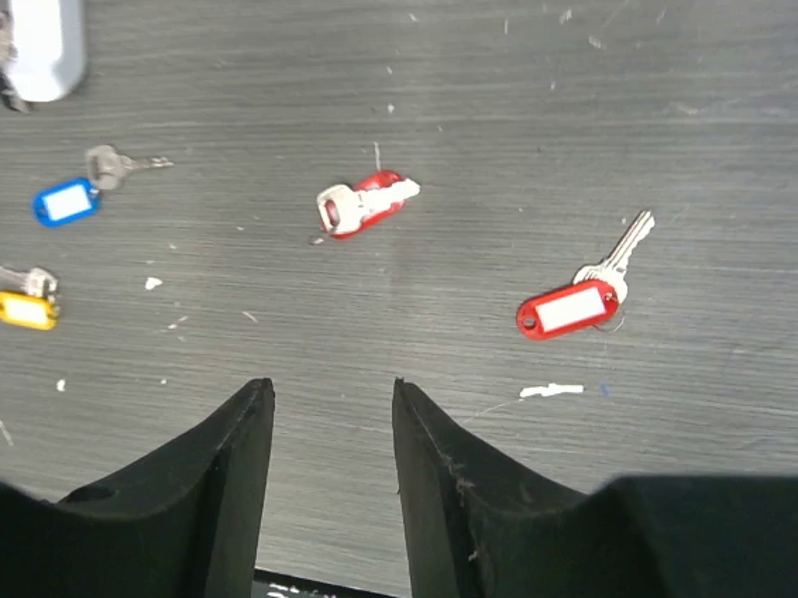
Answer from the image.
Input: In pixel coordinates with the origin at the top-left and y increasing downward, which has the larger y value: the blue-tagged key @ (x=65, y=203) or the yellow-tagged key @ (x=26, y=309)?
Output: the yellow-tagged key
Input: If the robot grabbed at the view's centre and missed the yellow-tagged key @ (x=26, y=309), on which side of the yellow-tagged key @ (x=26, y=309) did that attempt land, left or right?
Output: right
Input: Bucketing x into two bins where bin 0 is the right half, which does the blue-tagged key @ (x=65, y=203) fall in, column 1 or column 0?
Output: column 1
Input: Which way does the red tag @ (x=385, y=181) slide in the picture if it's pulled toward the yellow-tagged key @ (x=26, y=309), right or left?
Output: left
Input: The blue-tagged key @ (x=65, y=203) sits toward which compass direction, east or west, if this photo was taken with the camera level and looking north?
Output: west
